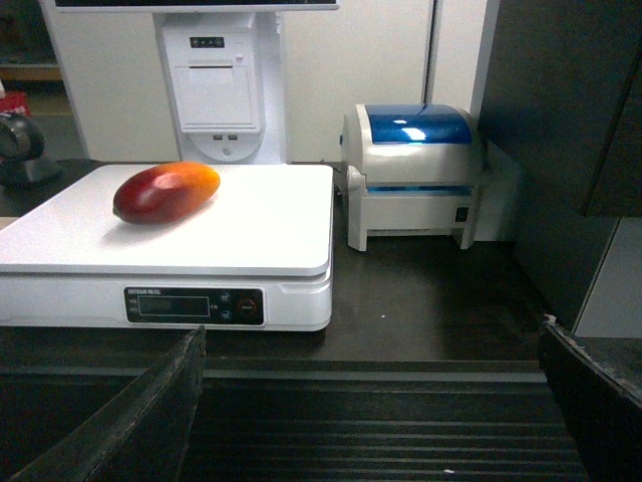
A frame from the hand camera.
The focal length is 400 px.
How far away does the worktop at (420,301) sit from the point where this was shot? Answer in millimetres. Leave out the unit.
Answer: 464
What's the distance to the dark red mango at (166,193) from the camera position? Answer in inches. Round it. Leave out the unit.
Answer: 16
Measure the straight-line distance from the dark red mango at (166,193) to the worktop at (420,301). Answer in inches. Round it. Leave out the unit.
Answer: 12
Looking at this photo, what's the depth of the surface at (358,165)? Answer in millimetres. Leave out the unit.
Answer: 506
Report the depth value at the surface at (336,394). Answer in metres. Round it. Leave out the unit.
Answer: 0.39
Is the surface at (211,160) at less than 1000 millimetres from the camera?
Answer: Yep
